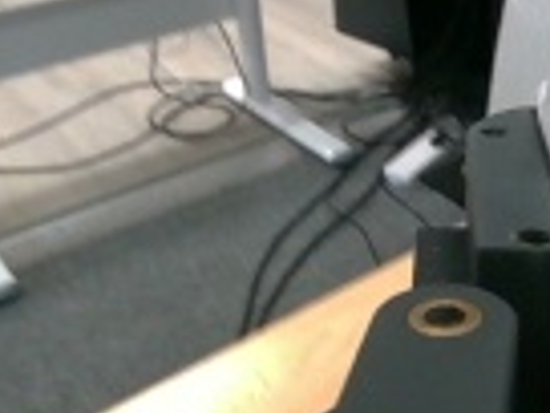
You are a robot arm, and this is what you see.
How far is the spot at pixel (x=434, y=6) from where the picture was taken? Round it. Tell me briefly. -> About 1.9 metres from the camera.
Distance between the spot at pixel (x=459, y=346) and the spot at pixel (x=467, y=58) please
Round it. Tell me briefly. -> Looks like 2.0 metres.
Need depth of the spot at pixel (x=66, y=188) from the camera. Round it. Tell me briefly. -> Somewhere near 2.1 metres.
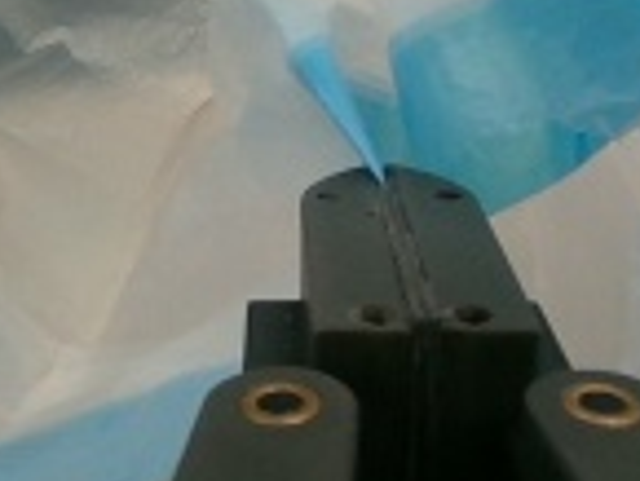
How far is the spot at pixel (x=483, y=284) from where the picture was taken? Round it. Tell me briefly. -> About 0.1 metres from the camera.
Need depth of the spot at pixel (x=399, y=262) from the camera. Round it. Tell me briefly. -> Somewhere near 0.1 metres.
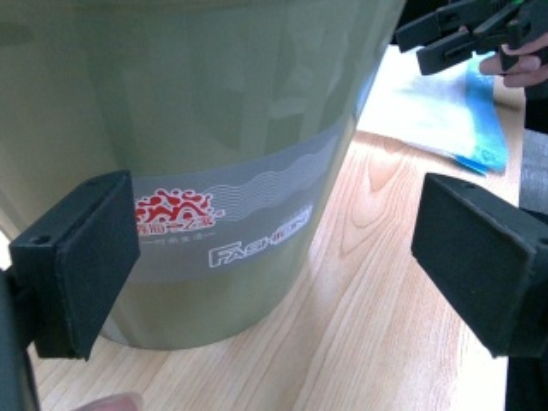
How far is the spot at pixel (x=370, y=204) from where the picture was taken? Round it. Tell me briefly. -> About 0.3 metres from the camera.
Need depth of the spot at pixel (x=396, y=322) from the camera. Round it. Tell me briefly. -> Somewhere near 0.2 metres.
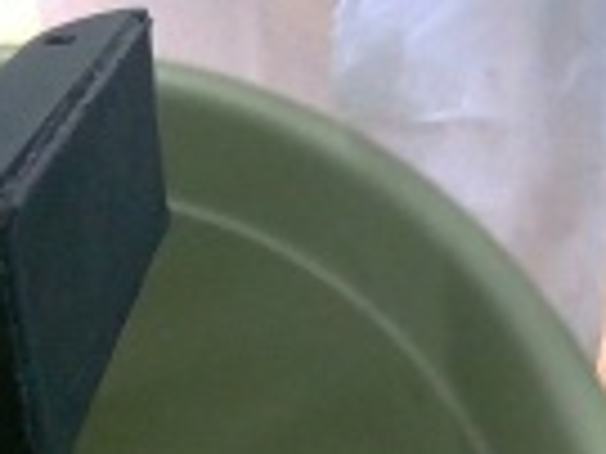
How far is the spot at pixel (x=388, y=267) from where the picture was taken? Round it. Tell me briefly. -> About 0.2 metres from the camera.
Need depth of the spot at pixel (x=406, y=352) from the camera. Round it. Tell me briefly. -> Somewhere near 0.2 metres.
